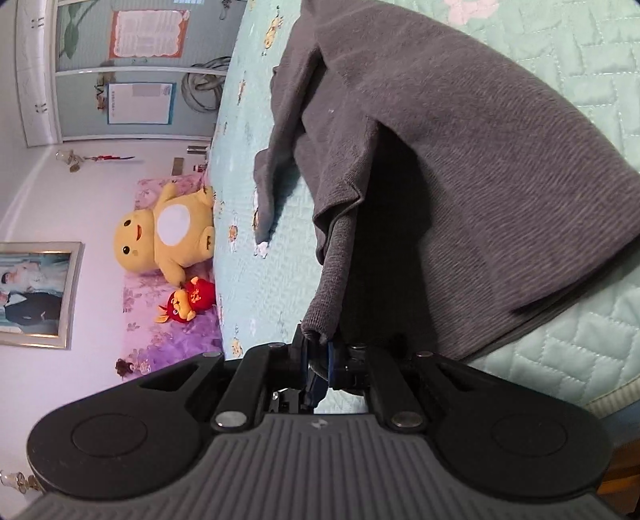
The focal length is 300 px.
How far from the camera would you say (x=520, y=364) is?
11.7 centimetres

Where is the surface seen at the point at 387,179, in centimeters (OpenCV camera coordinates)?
(4.5, -5.3, 19.0)

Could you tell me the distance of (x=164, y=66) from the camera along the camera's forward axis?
1.749 meters

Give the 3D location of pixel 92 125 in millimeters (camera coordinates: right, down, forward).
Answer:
(-2010, -1187, 1872)

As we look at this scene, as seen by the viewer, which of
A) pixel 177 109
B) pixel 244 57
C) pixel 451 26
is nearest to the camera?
pixel 451 26

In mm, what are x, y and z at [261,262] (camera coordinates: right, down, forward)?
(-114, 4, 574)

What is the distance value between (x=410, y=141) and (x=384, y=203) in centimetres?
4.8

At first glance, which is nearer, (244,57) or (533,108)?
(533,108)

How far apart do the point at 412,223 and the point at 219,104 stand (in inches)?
101.98

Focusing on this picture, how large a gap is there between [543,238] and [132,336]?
62.79 inches

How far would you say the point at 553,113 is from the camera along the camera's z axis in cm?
8.6

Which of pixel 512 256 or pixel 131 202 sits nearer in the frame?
pixel 512 256

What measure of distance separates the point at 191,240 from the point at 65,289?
0.944m

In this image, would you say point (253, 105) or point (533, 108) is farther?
point (253, 105)

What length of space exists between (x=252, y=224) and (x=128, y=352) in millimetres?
1106

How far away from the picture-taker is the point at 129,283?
138.0 cm

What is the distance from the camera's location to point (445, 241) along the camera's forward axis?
158 mm

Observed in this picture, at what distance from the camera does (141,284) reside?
1.395 metres

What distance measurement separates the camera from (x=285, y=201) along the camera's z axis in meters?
0.436

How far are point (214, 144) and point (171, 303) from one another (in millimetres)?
892

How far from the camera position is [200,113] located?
7.298 ft

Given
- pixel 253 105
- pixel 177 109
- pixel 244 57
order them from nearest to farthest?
pixel 253 105 < pixel 244 57 < pixel 177 109

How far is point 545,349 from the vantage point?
106 millimetres
